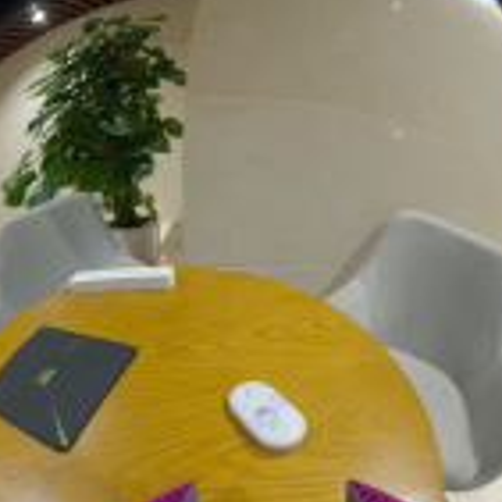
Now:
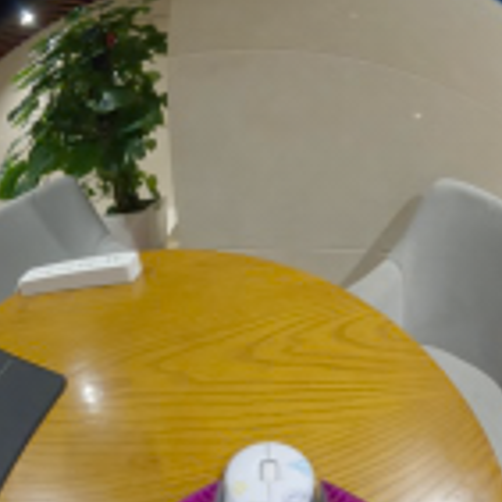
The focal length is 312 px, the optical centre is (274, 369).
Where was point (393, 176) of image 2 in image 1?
[363, 207]
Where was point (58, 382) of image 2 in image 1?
[131, 351]
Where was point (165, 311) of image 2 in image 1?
[201, 309]
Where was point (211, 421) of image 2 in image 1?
[243, 369]
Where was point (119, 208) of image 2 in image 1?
[118, 223]
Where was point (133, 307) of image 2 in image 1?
[176, 306]
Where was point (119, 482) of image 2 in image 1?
[190, 402]
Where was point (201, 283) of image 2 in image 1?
[222, 291]
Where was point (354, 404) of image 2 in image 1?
[325, 362]
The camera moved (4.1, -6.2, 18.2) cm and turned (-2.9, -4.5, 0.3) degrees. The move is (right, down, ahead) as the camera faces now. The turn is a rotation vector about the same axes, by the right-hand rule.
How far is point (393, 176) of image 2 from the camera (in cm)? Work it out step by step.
Same point in image 1: (363, 207)
Lens distortion: too large to triangulate
Estimated depth ≈ 72.2 cm
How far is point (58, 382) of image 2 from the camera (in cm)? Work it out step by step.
Same point in image 1: (131, 351)
Lens distortion: too large to triangulate
Estimated depth ≈ 26.0 cm
